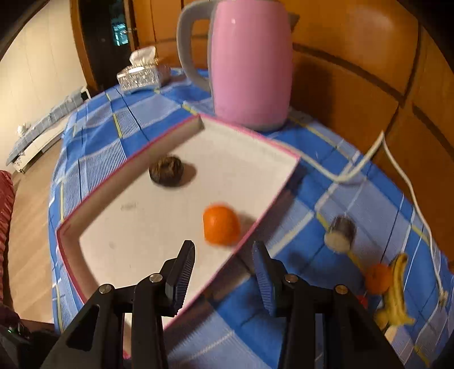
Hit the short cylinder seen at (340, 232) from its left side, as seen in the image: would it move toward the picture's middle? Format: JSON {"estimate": "no"}
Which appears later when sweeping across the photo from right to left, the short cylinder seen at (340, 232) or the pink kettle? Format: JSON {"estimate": "the pink kettle"}
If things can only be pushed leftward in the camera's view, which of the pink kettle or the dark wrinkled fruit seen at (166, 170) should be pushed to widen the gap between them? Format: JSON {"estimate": "the dark wrinkled fruit"}
